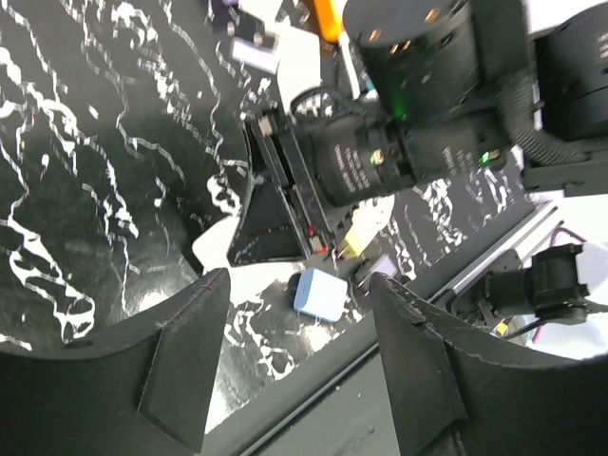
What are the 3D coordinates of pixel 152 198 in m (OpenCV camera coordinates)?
(-0.137, -0.030, 0.330)

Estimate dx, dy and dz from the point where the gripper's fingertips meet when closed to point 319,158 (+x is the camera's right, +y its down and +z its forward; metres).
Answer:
(0.011, -0.064, 0.077)

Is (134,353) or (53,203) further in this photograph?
(53,203)

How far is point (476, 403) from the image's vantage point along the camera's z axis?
0.06m

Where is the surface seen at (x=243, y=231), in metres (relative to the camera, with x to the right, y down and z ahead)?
(-0.045, 0.000, 0.271)

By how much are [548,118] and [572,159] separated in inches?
0.99

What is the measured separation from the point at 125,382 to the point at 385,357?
0.09 metres

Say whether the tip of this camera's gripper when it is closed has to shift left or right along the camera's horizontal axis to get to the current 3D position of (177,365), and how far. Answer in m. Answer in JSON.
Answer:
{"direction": "left", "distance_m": 0.028}

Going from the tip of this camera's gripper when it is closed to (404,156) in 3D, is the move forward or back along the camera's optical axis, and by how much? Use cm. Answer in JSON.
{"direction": "forward", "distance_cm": 5.8}

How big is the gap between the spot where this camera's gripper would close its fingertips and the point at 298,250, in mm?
100

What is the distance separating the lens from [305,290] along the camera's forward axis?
363mm

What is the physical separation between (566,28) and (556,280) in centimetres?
34.0

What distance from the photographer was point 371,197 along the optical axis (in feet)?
0.76

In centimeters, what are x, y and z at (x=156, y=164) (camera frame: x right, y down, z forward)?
(-13.7, -6.1, 33.9)

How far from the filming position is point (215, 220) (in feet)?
1.16

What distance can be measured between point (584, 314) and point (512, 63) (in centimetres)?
38.9

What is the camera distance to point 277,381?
0.35 metres

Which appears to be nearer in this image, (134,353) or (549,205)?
(134,353)

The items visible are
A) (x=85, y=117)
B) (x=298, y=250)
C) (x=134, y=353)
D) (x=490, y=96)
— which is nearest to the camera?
(x=134, y=353)

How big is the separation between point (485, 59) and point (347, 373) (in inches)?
12.88

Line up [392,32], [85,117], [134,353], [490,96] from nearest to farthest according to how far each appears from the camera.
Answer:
[134,353], [392,32], [490,96], [85,117]

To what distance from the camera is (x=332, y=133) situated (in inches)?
8.81

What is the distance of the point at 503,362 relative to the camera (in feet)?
0.20

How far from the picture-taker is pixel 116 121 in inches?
13.00

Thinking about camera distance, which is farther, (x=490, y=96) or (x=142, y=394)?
(x=490, y=96)

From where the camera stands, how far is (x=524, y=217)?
0.66 meters

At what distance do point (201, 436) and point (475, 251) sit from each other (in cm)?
53.4
